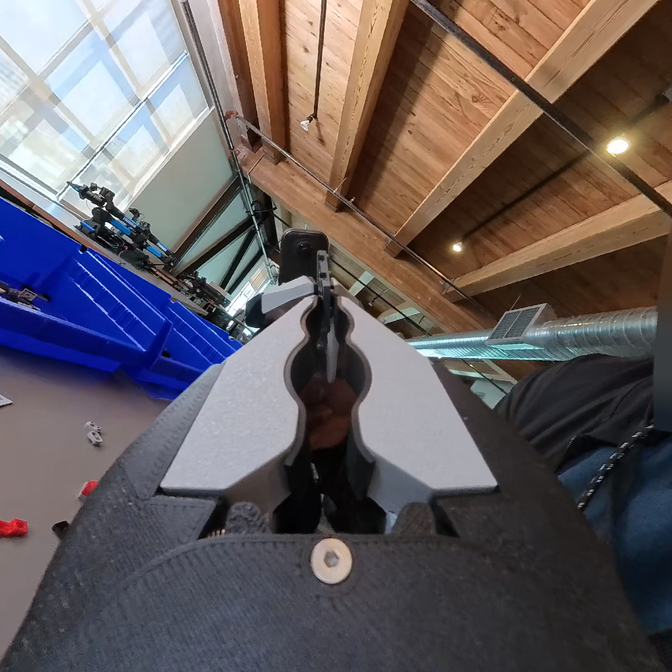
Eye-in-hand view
less depth (pixel 41,177 vs pixel 601,111) = pixel 601,111
pixel 13,109 camera depth = 246 centimetres
pixel 601,111 distance from pixel 178,205 = 492 centimetres
pixel 25,253 observed depth = 53 centimetres
farther of pixel 116,228 and pixel 178,205 = pixel 178,205
pixel 41,177 → pixel 13,109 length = 61 centimetres
depth reading for pixel 625,152 = 237 centimetres
